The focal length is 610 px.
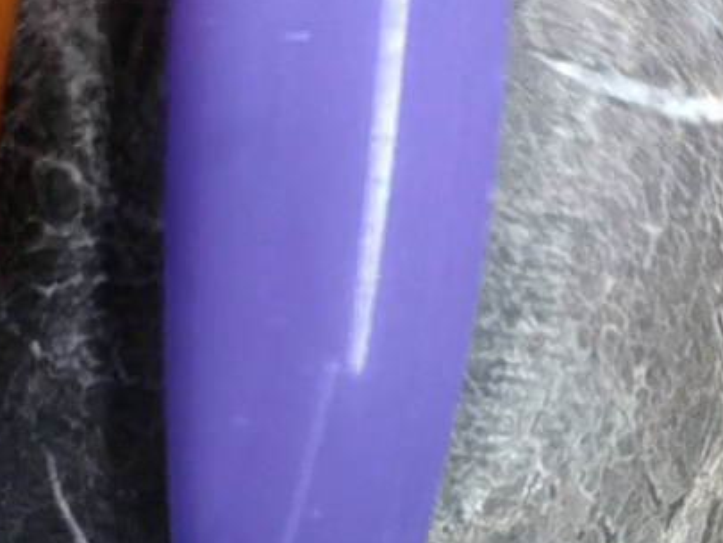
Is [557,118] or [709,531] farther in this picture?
[709,531]

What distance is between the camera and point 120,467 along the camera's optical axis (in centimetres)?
8.7

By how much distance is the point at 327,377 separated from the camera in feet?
0.17

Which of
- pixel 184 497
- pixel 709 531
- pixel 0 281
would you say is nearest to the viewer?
pixel 184 497

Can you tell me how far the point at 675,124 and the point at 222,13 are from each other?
7.4cm

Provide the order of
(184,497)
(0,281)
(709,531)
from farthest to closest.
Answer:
1. (709,531)
2. (0,281)
3. (184,497)

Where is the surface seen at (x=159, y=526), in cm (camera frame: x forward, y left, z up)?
(9.0, 3.2, -4.2)

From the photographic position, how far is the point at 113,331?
8.3 cm

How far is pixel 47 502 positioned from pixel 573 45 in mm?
109

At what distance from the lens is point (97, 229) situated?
0.261ft

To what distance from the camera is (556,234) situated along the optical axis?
3.46 inches

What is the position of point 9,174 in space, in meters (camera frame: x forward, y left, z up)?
(0.076, 0.050, 0.014)

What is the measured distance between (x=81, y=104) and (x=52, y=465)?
0.185 ft

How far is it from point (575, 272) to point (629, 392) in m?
0.02

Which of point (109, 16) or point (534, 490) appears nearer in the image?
point (109, 16)

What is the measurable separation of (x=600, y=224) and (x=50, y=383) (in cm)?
8.7

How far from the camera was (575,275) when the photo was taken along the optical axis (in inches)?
3.53

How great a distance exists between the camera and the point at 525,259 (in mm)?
88

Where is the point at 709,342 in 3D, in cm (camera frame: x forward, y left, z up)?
(9.6, -6.1, -1.2)

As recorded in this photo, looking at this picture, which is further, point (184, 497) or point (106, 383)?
point (106, 383)

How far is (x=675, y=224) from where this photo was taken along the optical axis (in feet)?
0.30

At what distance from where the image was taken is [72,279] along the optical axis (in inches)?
3.16
